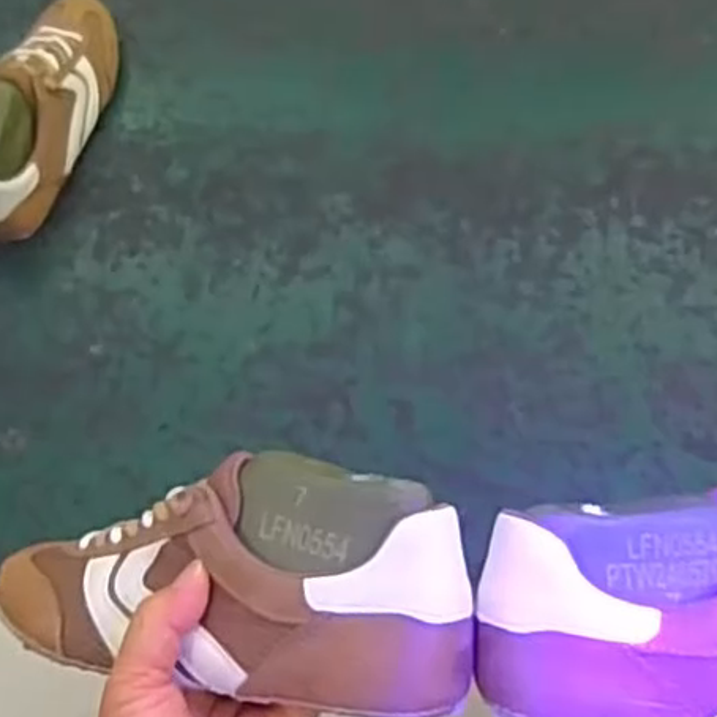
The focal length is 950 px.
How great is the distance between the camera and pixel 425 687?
1.154 feet

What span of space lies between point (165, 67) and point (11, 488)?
1.310ft

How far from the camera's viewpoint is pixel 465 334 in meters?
0.718

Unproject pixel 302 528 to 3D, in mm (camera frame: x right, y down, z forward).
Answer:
(-23, 67, 383)

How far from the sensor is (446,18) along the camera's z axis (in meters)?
0.865

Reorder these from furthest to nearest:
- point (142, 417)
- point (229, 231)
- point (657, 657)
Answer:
point (229, 231) → point (142, 417) → point (657, 657)

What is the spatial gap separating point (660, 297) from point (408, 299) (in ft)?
0.636

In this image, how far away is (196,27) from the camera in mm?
859

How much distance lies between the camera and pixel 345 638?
353mm

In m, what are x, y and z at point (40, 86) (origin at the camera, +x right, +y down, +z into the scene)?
(-0.259, -0.222, 0.743)

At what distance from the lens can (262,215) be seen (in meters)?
0.777

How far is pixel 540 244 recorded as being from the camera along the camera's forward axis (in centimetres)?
76.4

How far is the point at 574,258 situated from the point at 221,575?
0.470 m

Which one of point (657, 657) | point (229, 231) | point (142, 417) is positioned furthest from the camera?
point (229, 231)

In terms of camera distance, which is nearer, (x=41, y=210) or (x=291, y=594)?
(x=291, y=594)

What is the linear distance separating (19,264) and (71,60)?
0.599ft

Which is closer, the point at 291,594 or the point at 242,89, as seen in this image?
the point at 291,594

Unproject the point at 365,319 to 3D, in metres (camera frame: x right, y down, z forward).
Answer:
(0.005, -0.031, 0.730)

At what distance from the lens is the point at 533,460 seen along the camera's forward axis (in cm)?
69.1

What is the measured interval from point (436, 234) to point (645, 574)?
439mm

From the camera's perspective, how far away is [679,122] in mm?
808

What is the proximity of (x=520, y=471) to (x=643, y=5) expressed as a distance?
45.4cm

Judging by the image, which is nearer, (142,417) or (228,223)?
(142,417)
